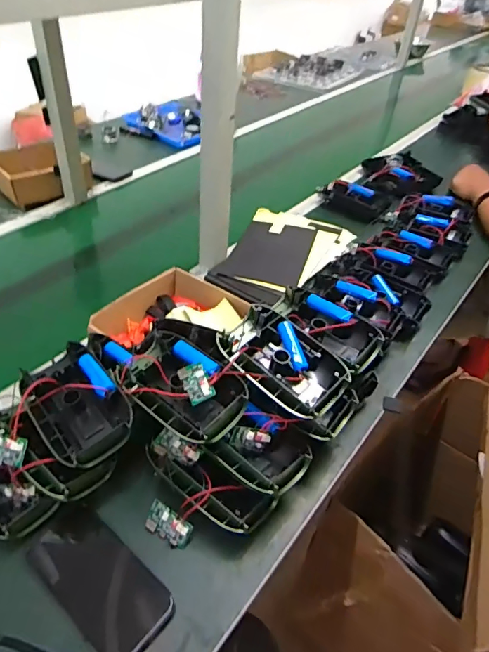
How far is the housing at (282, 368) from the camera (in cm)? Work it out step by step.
Edges: (238, 325), (334, 403)
Real span ~ 15.3 cm
Span in the image = sqrt((334 - 238)**2 + (403 - 325)**2) = 124 px
Focal length ~ 460 px
Depth = focal length * real span / span in the image = 460 * 15.3 / 124 = 56.8 cm
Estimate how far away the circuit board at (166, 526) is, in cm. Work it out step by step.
Edges: (149, 512), (189, 540)
Real span ~ 5.6 cm
Span in the image = sqrt((189 - 149)**2 + (540 - 512)**2) = 49 px
Depth = focal length * real span / span in the image = 460 * 5.6 / 49 = 52.6 cm
